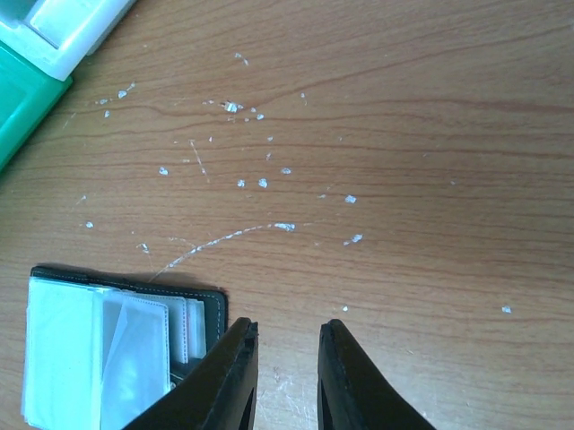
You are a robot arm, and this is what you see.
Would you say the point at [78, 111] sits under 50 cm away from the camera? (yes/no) yes
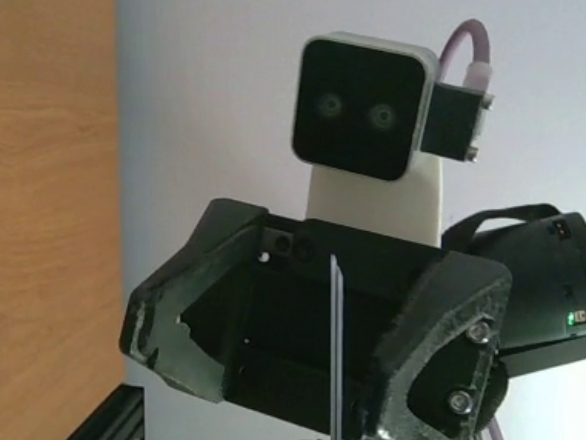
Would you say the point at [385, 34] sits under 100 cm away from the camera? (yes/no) yes
